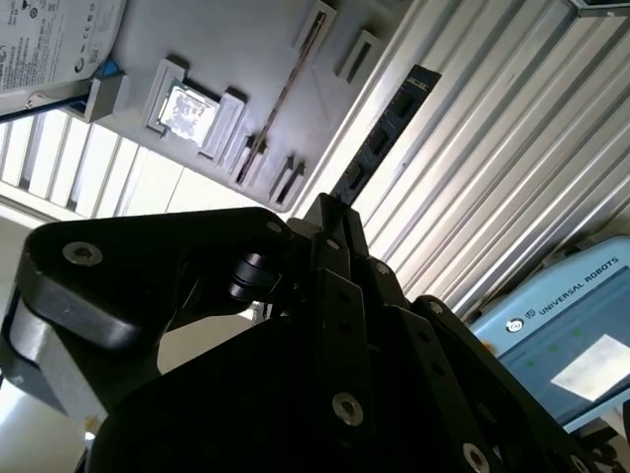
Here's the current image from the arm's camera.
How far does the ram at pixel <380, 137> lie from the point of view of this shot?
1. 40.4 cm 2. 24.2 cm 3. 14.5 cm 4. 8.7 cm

3.

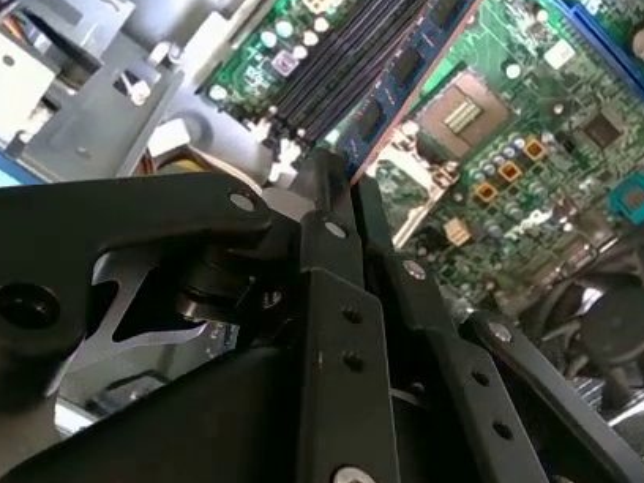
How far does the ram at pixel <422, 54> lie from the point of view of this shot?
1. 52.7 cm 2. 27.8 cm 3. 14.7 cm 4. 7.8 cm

3.

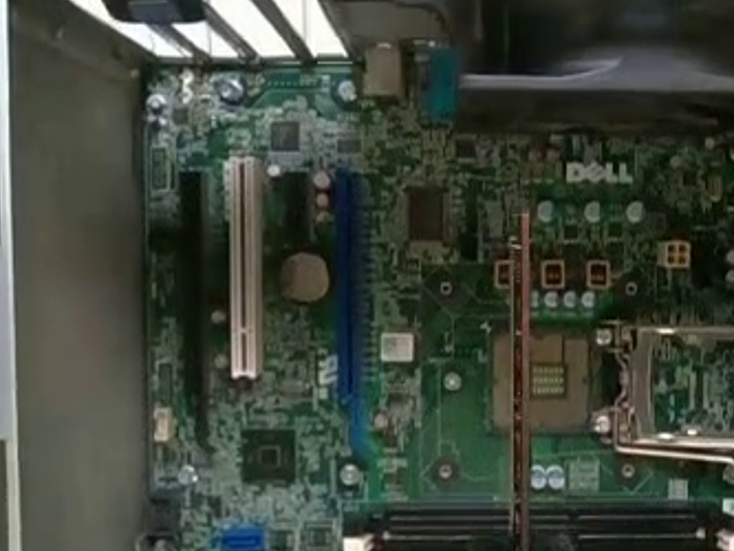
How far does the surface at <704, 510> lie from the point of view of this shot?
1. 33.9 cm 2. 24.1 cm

1.

